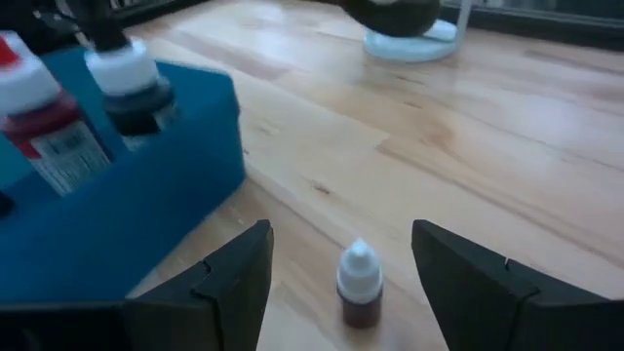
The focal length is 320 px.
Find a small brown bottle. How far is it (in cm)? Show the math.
Location: (361, 277)
Endpoints: (337, 285), (382, 282)
Size in pixels = sqrt((382 - 337)^2 + (285 - 282)^2) = 45 px
True size ≈ 1.7 cm
Depth = focal length * true size / size in pixels = 320 * 1.7 / 45 = 12.1 cm
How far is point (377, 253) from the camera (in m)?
0.17
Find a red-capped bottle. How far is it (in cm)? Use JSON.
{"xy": [44, 126], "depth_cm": 14.5}
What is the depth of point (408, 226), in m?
0.17
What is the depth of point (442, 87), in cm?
27.9
